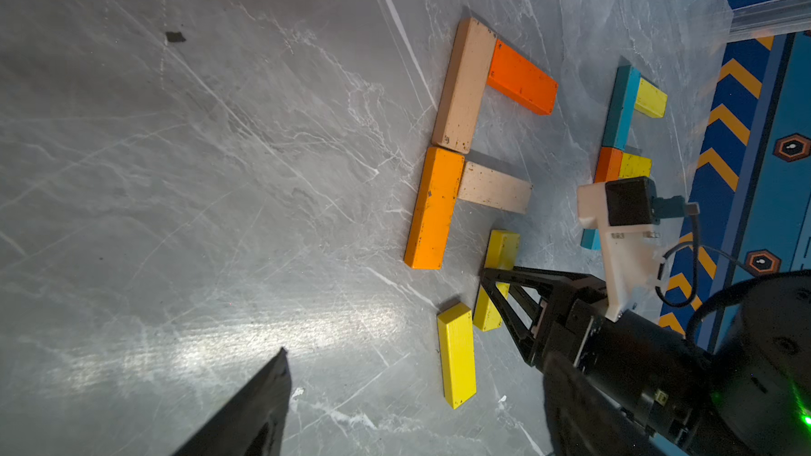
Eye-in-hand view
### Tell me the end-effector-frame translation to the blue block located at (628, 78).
24.6 cm to the right, then 4.4 cm up, then 31.8 cm forward

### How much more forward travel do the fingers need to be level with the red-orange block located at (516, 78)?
About 20.8 cm

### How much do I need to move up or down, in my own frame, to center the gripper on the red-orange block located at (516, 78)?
5.6 cm up

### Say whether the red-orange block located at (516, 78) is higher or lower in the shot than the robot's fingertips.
Higher

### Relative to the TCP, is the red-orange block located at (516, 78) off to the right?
Yep

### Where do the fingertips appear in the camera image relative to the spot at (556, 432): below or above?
Above

